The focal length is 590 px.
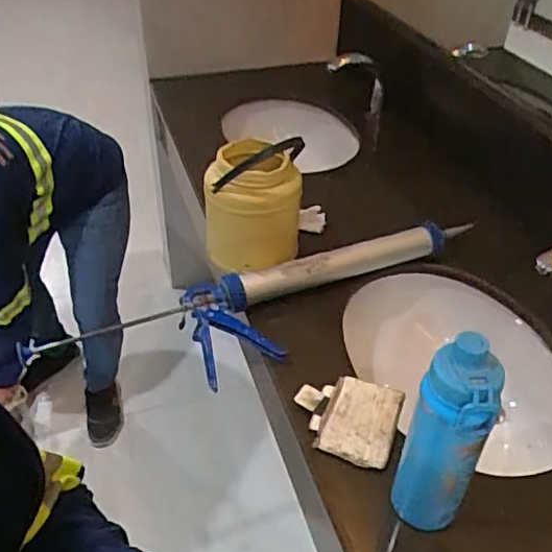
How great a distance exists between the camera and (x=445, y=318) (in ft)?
3.654

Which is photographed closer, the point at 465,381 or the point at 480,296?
the point at 465,381

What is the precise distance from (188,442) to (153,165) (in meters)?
0.838

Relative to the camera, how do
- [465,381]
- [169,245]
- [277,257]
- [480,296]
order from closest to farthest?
[465,381]
[277,257]
[480,296]
[169,245]

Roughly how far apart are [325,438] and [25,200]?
805 millimetres

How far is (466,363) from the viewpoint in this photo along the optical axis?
0.555m

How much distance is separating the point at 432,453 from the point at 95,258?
1034mm

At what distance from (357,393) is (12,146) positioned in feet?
2.804

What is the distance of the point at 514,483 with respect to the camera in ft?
2.507

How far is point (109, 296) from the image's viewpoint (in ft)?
4.822

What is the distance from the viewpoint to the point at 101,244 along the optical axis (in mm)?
1431

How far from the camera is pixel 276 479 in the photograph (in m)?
1.607

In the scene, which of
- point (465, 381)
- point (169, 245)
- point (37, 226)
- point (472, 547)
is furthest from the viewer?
point (169, 245)

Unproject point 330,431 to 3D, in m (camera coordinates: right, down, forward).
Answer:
(0.072, 0.207, 0.788)

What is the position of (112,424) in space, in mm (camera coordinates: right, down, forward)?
(-485, 439, 1750)

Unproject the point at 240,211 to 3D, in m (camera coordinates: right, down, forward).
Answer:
(-0.055, -0.101, 0.922)

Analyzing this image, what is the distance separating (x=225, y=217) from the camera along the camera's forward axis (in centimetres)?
93.7

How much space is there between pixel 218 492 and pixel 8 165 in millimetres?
1016

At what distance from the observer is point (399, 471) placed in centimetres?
69.0

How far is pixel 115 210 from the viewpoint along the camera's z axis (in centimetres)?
141.4

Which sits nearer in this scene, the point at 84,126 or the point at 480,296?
the point at 480,296

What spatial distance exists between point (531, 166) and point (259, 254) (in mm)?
683

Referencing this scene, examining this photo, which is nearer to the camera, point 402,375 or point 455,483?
point 455,483
